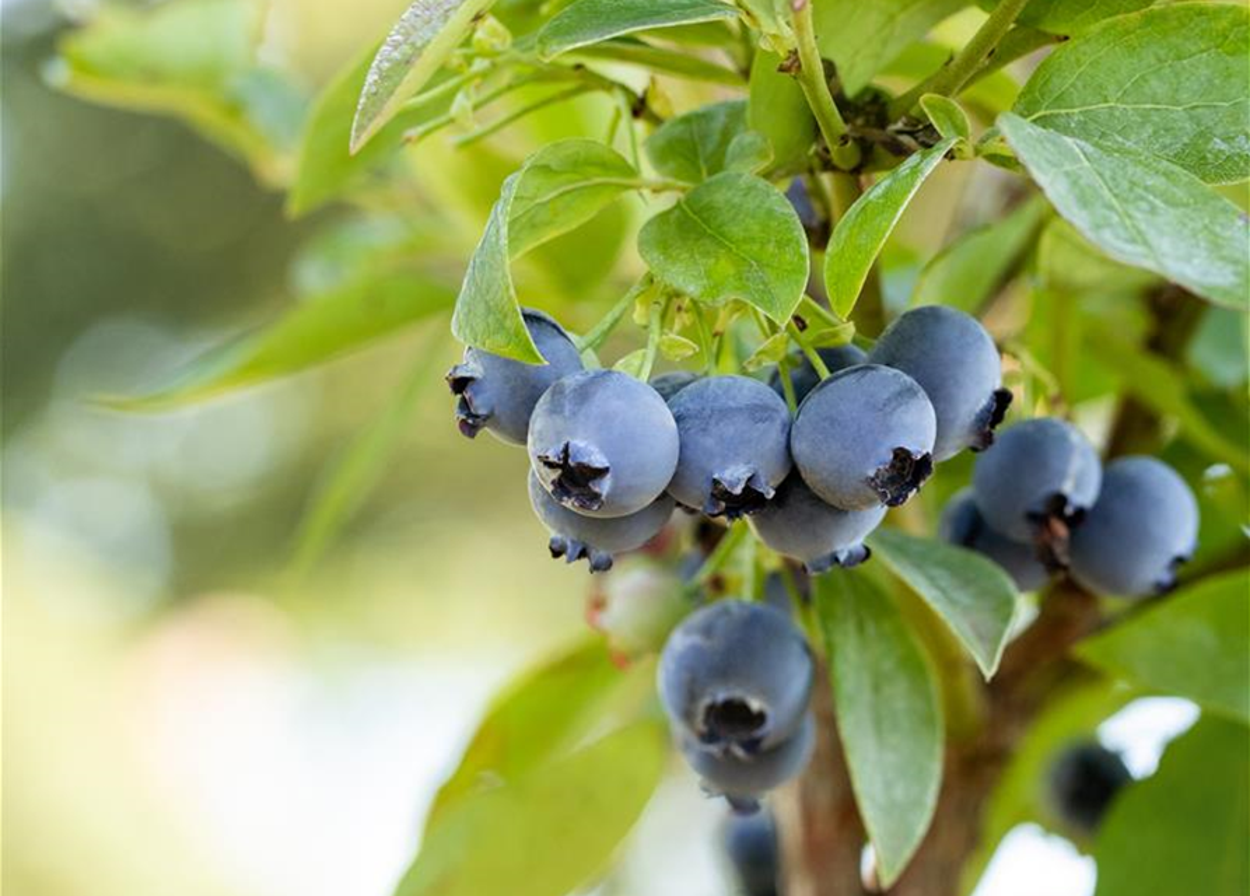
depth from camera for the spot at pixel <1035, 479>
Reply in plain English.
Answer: Roughly 0.269 m from the viewpoint.
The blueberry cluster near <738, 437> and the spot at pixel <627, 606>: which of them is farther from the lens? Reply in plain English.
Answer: It's the spot at pixel <627, 606>.
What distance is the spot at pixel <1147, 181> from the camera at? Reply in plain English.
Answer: Roughly 0.206 m.
